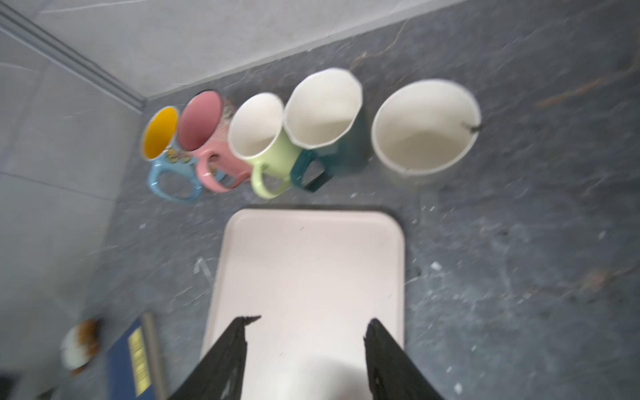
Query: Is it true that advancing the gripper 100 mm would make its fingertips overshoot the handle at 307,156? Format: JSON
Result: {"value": false}
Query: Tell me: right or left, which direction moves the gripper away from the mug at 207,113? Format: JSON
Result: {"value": "right"}
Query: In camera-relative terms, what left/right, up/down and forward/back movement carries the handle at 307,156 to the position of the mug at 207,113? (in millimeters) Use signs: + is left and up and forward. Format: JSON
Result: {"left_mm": 142, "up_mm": 72, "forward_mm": 82}
